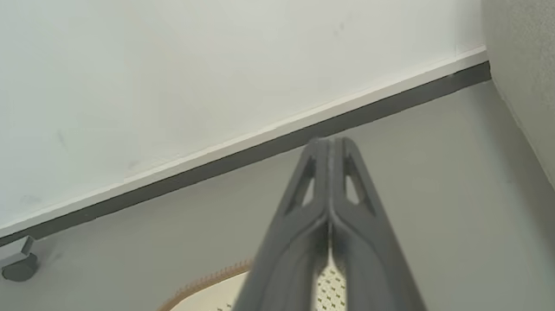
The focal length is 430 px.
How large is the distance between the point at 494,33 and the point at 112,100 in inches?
25.16

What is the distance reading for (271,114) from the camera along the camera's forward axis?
2.605ft

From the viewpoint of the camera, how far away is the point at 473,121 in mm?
671

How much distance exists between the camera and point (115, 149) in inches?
34.34

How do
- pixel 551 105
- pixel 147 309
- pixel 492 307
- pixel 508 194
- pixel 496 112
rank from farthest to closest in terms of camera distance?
pixel 147 309 > pixel 496 112 > pixel 508 194 > pixel 492 307 > pixel 551 105

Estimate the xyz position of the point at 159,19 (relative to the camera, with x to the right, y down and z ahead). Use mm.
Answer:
(-180, -213, 681)

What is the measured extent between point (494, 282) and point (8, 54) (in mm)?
812

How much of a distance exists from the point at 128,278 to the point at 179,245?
11.2cm

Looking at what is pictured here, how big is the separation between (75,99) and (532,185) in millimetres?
763

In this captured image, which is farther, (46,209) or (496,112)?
(46,209)

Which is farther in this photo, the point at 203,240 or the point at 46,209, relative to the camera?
the point at 46,209

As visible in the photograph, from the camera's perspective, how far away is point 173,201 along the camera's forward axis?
3.041ft

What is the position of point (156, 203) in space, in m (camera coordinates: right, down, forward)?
(-0.252, 0.100, 0.951)

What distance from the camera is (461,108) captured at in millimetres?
700

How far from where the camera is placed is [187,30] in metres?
0.69

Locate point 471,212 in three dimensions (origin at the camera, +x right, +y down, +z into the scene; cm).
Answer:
(27.7, 8.2, 57.4)

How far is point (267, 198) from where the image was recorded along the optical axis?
2.628 feet

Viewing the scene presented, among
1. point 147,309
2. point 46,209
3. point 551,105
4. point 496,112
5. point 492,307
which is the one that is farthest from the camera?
point 46,209

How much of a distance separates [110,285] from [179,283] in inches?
6.68

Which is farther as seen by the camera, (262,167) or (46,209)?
(46,209)

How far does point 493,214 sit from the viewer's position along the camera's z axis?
21.81 inches

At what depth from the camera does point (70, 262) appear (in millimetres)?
961

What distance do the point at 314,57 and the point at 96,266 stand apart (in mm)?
604
